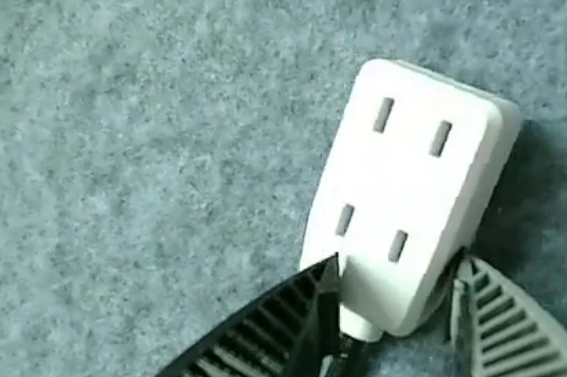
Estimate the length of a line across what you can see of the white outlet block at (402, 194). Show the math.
Real size ~ 5.7 cm
Opposite edges: (349, 334), (447, 79)
Size in the image = sqrt((447 - 349)**2 + (334 - 79)**2) = 273 px
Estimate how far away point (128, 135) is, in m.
0.155
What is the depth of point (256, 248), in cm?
14.7
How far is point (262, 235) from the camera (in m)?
0.146
